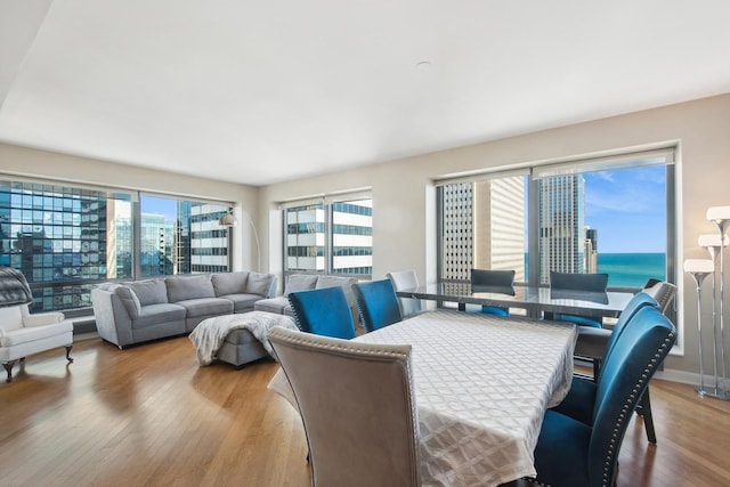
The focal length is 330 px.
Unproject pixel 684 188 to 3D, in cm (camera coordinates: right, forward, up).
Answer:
(289, 297, 50)

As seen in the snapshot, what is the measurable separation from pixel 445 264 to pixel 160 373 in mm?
3700

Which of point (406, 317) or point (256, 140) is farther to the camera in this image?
point (256, 140)

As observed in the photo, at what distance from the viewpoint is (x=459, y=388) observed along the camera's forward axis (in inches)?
49.2

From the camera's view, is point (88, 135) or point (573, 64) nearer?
point (573, 64)

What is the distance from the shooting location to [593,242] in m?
3.63

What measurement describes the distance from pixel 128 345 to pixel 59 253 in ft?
5.92

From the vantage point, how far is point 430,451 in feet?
3.36

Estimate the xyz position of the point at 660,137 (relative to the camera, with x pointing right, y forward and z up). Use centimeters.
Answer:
(277, 308, 99)

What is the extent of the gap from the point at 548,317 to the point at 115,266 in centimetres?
591

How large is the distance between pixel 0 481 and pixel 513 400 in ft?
8.77

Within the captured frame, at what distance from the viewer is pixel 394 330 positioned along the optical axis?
2129 mm

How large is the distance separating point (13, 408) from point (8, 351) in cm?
87

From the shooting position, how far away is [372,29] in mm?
1971

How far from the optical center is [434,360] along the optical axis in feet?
5.09

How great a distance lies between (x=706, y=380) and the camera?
9.63 feet

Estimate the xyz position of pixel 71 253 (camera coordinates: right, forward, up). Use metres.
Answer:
(-4.25, 4.75, -0.15)

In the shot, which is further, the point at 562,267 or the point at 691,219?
the point at 562,267

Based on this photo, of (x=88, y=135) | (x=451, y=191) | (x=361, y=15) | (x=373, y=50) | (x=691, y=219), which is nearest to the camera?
(x=361, y=15)

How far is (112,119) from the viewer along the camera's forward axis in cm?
324

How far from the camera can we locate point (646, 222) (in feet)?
11.1

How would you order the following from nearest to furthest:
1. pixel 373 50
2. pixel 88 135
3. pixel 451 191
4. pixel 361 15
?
pixel 361 15 → pixel 373 50 → pixel 88 135 → pixel 451 191

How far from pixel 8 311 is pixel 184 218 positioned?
9.30 feet
